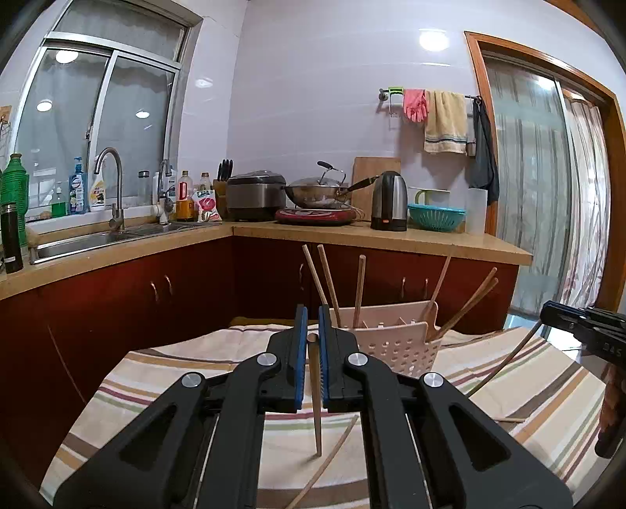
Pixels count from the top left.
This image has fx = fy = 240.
[request] Range to pixel 383,300?
[reply] 77.0 cm
[request] Say the depth of pixel 484,368.
[reply] 35.3 cm
[request] What's the depth to pixel 199,357?
[reply] 42.0 cm
